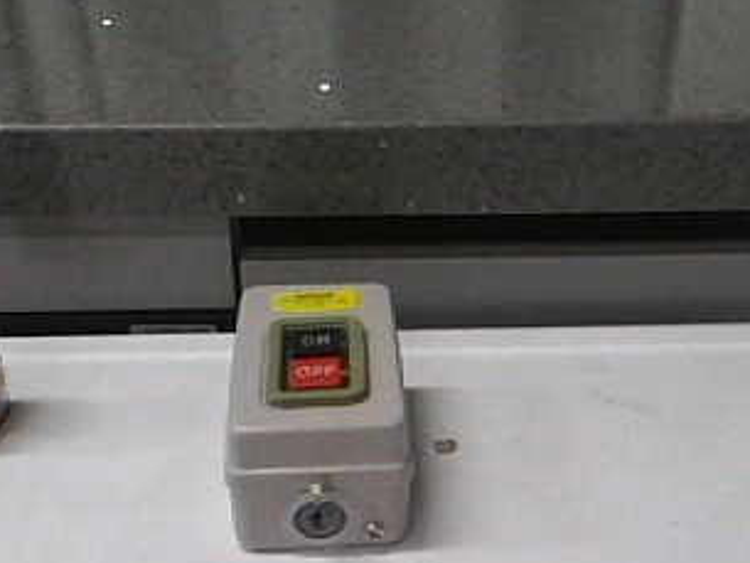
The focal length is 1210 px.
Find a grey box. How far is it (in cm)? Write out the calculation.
Location: (318, 424)
Opposite edges: (227, 420), (409, 413)
Apparent span = √((409 - 227)² + (420 - 413)²) = 182 px
Real span ≈ 5.6 cm
Distance = focal length · real span / apparent span = 1210 · 5.6 / 182 = 37.2 cm
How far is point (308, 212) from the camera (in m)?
0.49
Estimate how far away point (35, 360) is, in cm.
50.7
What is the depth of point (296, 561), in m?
0.39
